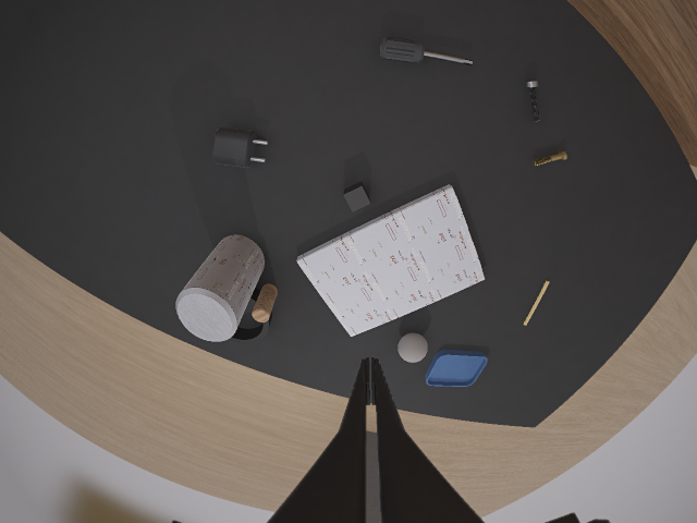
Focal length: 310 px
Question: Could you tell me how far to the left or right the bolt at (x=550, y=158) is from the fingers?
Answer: 21.7 cm right.

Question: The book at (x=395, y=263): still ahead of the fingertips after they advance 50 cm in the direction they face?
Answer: No.

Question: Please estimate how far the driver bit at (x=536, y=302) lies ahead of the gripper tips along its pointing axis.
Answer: 26.2 cm.

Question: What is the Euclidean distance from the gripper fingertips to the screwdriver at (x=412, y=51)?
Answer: 27.1 cm.

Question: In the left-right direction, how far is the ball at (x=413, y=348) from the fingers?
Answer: 6.0 cm right.

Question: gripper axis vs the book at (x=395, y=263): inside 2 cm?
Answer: No.

